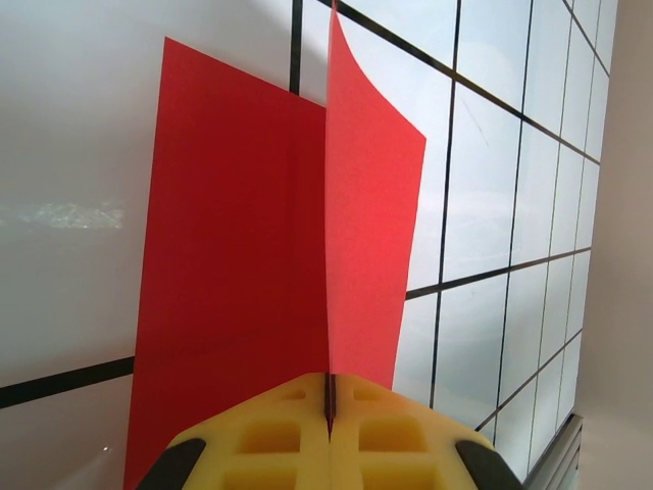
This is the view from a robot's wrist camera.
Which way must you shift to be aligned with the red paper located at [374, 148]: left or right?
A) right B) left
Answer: A
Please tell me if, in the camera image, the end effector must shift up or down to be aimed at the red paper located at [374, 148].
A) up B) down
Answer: A
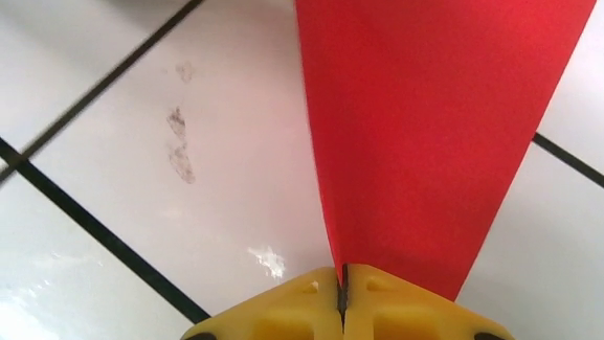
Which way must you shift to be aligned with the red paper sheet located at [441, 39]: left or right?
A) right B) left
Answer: A
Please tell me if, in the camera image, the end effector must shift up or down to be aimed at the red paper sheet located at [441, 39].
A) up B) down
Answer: A
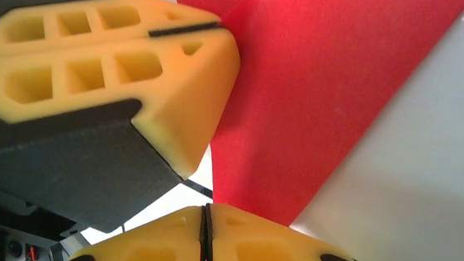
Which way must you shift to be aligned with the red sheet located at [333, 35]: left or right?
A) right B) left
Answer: A
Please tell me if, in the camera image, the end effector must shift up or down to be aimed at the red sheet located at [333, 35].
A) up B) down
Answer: A
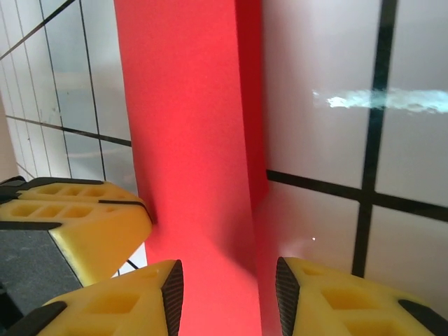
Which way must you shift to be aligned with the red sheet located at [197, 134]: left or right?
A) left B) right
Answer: A
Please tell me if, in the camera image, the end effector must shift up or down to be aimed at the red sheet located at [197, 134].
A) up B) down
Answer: A
